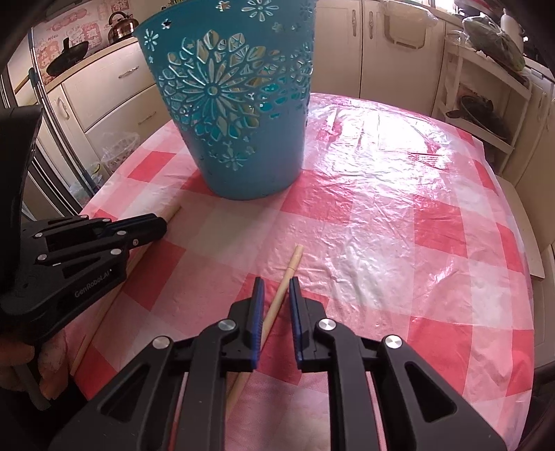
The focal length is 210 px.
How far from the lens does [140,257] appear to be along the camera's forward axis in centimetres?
15.2

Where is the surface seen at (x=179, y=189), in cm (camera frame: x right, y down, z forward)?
(-10.1, -4.3, 19.7)

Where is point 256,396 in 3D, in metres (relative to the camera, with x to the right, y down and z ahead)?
(-0.012, 0.091, 0.092)

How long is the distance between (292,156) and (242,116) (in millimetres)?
59

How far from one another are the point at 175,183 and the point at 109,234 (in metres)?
0.102

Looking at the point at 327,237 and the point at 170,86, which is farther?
the point at 327,237

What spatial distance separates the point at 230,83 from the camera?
0.094 meters

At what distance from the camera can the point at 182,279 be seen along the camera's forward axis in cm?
13.9

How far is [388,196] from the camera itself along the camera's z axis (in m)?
0.168

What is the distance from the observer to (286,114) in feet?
0.412

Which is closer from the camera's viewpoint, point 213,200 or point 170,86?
point 170,86

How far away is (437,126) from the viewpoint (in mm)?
240

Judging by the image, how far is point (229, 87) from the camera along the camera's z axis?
0.315ft

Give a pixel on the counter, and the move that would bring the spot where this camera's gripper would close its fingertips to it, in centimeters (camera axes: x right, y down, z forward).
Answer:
(399,215), offset (9.9, -5.0, 2.6)

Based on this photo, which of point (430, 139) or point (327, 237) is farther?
point (430, 139)

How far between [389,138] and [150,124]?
1.328m

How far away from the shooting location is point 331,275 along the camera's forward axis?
0.133 meters

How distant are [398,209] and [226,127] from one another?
0.147m
